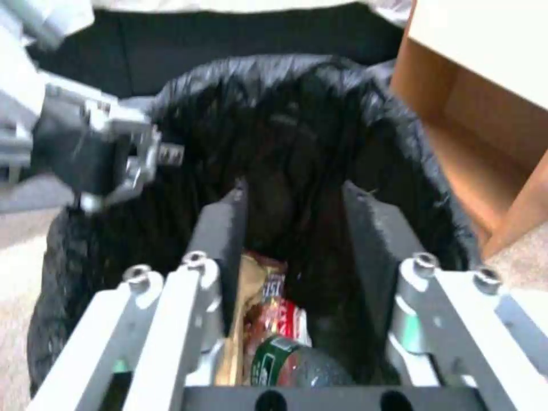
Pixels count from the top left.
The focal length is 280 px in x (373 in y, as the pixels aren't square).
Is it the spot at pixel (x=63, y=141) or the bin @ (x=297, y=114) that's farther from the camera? bin @ (x=297, y=114)
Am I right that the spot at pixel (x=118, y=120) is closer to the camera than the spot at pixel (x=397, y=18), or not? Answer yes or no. yes
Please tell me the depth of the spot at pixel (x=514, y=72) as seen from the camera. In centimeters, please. 54.5
